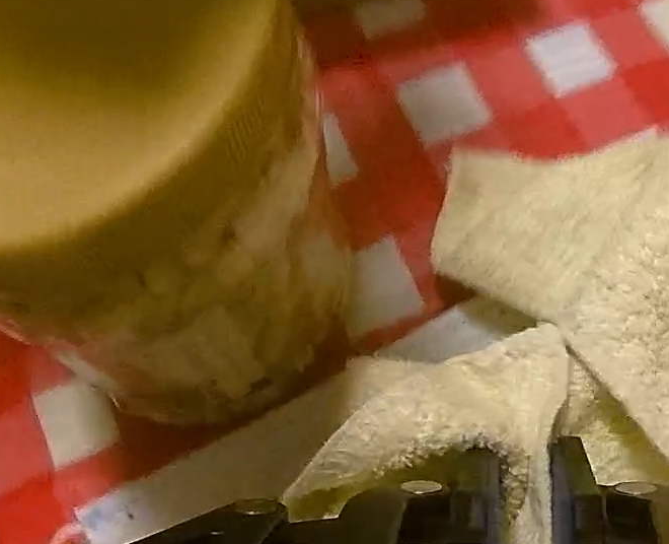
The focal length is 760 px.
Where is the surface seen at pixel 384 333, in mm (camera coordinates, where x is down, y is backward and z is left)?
(19, -232, -15)

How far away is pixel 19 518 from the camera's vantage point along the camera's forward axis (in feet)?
0.708

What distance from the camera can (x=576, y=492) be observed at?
0.102m

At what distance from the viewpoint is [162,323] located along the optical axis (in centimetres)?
14.6

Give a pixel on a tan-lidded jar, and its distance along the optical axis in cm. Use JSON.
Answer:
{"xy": [90, 59], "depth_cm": 11.4}

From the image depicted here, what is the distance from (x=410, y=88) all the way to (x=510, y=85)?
0.037m

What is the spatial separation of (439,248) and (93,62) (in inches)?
5.57

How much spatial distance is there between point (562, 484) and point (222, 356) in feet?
0.299

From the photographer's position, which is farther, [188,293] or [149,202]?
[188,293]

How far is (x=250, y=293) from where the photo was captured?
0.516ft

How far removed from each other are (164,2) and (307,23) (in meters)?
0.173

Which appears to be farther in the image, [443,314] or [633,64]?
[633,64]

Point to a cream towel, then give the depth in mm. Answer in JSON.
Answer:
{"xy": [648, 282], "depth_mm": 165}

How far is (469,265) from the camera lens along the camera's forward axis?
219mm

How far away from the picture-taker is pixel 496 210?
0.224 metres

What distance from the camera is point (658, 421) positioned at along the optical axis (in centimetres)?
15.4

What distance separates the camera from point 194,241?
12.8 centimetres

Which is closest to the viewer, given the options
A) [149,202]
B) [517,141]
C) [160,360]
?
[149,202]

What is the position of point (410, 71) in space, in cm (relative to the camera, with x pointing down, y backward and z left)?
(-7.3, -27.0, -2.6)
